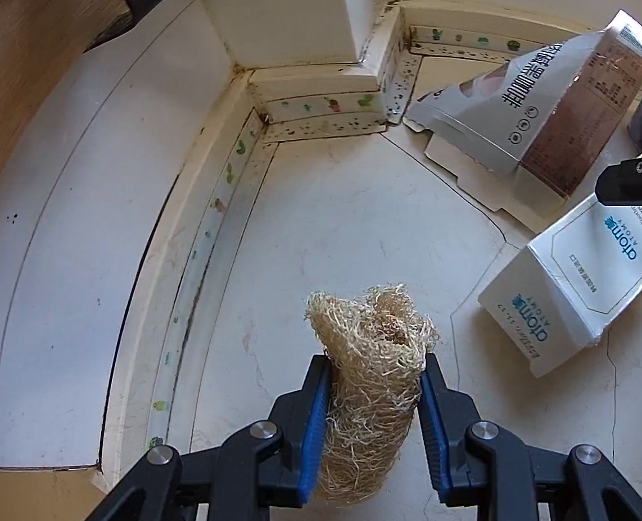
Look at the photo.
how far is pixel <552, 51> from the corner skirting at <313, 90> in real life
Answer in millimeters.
I'd say 153 millimeters.

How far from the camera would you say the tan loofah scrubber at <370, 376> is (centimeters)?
Its depth is about 9.8 centimeters.

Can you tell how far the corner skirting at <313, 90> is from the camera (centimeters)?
Roughly 21.0 centimeters.

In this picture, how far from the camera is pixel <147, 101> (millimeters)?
Somewhere near 153 millimeters.

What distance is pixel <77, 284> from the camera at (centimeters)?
That's 13.1 centimeters.

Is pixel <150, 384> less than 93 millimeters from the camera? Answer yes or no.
No

